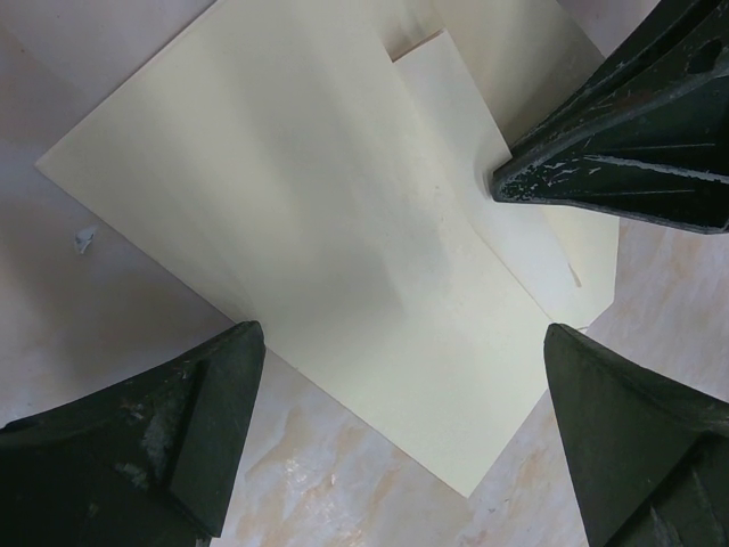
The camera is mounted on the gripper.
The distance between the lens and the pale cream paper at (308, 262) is 16.0 cm.
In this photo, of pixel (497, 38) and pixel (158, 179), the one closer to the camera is pixel (158, 179).
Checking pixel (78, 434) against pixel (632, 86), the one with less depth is pixel (78, 434).
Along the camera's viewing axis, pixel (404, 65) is 15.9 cm out.
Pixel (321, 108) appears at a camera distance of 14.9 cm.
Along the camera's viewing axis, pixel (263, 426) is 16.7 cm out.
